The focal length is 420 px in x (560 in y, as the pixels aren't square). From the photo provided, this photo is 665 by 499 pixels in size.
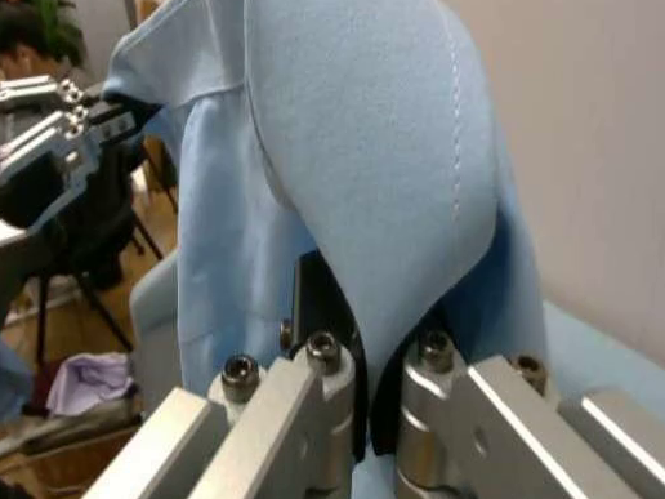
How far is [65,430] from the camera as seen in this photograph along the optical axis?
4.761ft

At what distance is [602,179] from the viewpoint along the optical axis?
69.1cm

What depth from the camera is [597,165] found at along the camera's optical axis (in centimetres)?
69.3

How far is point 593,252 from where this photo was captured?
0.736 m

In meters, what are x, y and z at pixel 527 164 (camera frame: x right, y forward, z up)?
(0.371, 0.810, 0.121)

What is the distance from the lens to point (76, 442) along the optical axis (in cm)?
145.7

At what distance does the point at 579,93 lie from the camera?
688mm

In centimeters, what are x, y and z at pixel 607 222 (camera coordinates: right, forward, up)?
(45.0, 70.2, 3.3)

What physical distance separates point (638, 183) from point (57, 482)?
6.129ft

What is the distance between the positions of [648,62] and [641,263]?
0.750ft

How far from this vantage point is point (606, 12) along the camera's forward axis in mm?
621

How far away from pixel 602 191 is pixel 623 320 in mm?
167

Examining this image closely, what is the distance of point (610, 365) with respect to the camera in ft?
2.171

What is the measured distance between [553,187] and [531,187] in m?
0.046

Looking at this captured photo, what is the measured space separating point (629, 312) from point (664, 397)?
0.430 ft

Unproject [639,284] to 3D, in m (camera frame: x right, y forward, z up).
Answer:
(0.486, 0.679, -0.041)

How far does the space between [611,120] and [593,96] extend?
0.040m

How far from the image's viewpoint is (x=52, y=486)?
1488 millimetres
